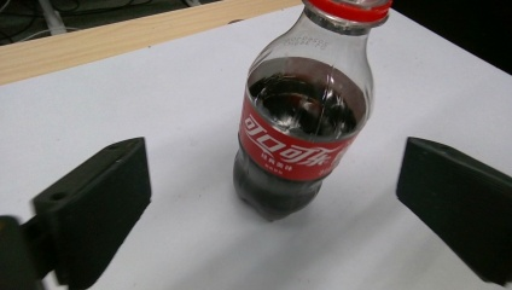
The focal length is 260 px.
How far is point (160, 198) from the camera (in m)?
0.19
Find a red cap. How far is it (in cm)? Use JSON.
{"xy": [365, 11], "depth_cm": 10.0}
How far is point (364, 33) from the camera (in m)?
0.11
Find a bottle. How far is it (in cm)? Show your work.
Position in the image: (308, 98)
Opposite edges: (245, 94), (367, 117)
Apparent size = sqrt((367 - 245)^2 + (117 - 94)^2) = 124 px
Physical size ≈ 5.8 cm
Distance = focal length * physical size / apparent size = 260 * 5.8 / 124 = 12.2 cm
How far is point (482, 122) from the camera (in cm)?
29.0
